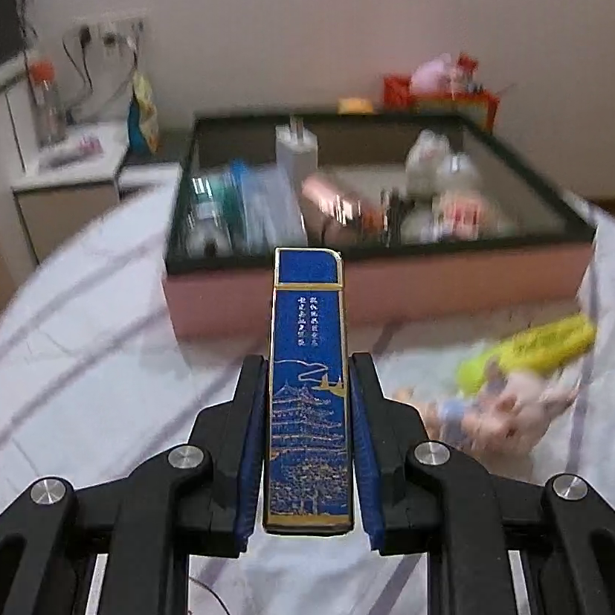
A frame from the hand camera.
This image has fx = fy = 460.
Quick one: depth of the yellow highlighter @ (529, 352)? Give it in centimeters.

It's about 23.1 cm away.

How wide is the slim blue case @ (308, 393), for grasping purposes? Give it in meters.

0.018 m, roughly.

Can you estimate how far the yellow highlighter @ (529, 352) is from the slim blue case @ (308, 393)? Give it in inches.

Around 7.2 in.

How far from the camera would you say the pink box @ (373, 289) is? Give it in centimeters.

I'd say 25.5 cm.

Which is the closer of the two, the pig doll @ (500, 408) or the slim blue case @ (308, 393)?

The slim blue case, I think.

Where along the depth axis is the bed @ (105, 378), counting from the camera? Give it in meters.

Looks like 0.225 m.

